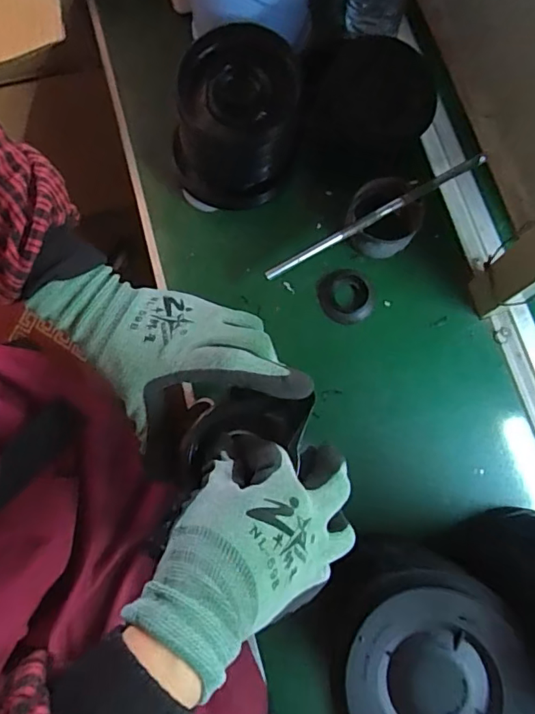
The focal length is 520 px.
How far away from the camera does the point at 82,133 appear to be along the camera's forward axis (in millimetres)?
759

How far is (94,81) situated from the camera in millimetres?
720

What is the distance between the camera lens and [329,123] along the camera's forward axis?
524 millimetres

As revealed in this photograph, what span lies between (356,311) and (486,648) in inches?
12.64

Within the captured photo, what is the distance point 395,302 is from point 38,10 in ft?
1.50

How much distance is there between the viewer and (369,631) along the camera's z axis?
0.32m

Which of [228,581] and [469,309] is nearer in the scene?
[228,581]

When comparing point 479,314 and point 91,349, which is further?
point 479,314

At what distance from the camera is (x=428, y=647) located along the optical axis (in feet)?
1.04

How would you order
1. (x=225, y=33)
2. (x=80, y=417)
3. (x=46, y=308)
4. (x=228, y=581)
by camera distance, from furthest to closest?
1. (x=225, y=33)
2. (x=80, y=417)
3. (x=46, y=308)
4. (x=228, y=581)

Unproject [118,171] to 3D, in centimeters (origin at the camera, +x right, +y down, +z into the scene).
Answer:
(-22.9, -28.6, 78.1)

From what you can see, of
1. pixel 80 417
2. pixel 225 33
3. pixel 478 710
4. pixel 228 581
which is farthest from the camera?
pixel 225 33

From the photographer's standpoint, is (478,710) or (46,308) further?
(46,308)

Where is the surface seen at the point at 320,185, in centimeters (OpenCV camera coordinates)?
(5.9, -18.9, 56.6)

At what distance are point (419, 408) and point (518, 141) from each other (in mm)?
264

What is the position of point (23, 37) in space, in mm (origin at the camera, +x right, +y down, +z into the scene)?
(-233, -305, 476)

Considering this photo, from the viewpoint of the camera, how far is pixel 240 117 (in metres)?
0.51

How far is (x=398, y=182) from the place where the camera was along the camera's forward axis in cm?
53.5

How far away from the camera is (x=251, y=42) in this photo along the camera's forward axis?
1.592 ft

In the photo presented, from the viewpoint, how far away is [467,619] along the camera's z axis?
317mm

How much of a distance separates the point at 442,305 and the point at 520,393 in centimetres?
11.4

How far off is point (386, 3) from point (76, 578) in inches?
24.98

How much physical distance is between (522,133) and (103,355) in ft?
1.34
